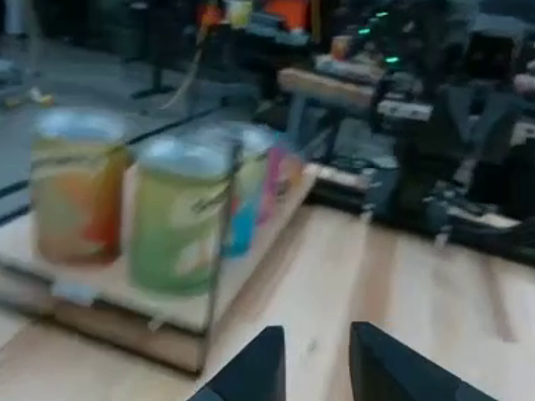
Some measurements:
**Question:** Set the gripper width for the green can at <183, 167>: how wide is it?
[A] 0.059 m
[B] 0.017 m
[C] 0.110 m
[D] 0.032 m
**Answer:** A

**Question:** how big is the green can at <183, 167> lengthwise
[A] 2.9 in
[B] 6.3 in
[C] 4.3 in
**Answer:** C

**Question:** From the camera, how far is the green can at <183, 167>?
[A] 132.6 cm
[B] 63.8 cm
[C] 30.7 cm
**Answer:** C

